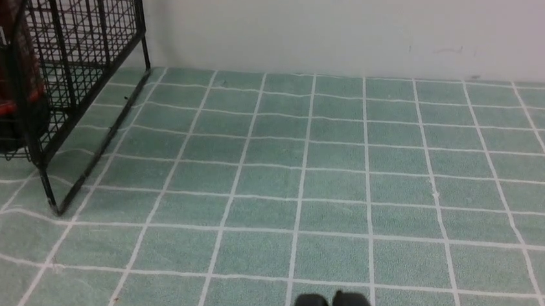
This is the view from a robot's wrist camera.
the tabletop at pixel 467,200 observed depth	0.397 m.
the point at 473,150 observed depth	0.453 m.
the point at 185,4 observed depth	0.557 m.
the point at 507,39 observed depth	0.531 m.
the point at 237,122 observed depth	0.499 m.
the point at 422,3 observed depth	0.525 m.
